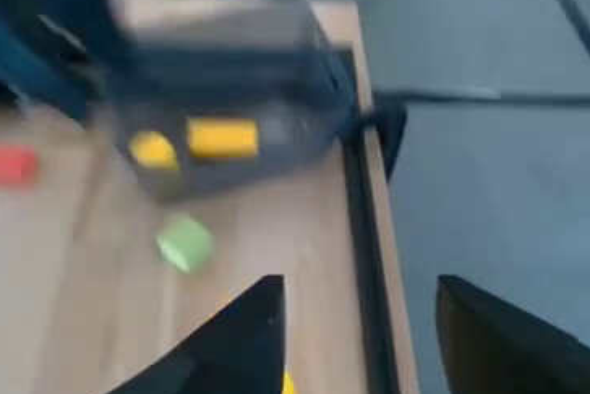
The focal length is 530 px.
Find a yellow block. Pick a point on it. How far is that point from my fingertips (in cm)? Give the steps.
Where the fingertips would meet: at (365, 303), depth ≈ 10.9 cm
Yellow block: at (219, 137), depth ≈ 48.9 cm
Ahead = object depth − fingertip depth = 48.9 − 10.9 = 38.0 cm
Right of the fingertips ≈ -9.8 cm
Down from the fingertips ≈ -9.0 cm
Distance = √(ahead² + right² + down²) = √(38.0² + (-9.8)² + (-9.0)²) = 40.3 cm
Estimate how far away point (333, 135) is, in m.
0.489
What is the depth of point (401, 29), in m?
1.846
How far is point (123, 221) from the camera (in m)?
0.460
